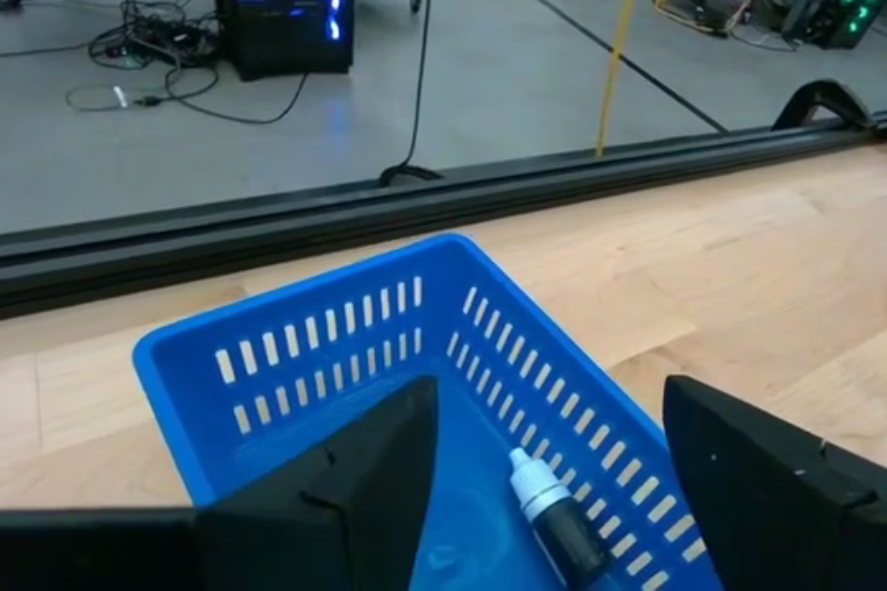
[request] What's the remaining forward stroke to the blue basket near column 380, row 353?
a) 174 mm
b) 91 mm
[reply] b) 91 mm
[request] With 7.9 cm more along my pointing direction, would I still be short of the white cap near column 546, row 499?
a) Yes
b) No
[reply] b) No
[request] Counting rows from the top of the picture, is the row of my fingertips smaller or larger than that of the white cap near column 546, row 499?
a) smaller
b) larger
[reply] a) smaller
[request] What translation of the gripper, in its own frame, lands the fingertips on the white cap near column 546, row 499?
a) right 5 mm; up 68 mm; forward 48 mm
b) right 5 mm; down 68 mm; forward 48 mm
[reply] b) right 5 mm; down 68 mm; forward 48 mm
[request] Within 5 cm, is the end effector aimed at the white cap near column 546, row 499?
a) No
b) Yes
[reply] a) No
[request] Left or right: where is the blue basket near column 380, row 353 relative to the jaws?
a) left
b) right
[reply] a) left
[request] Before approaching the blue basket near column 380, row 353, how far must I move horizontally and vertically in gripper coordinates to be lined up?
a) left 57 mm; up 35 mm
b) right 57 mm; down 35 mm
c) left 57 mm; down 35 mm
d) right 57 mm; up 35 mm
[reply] c) left 57 mm; down 35 mm
